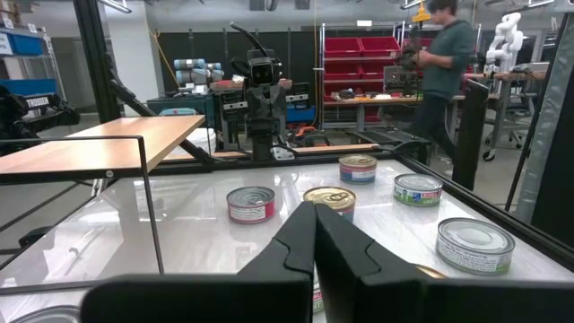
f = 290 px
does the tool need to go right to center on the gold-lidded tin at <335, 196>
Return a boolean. true
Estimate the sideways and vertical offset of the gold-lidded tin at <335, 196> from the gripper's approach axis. 67 millimetres right, 164 millimetres down
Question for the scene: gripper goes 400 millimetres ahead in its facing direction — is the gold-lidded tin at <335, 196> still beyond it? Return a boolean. false
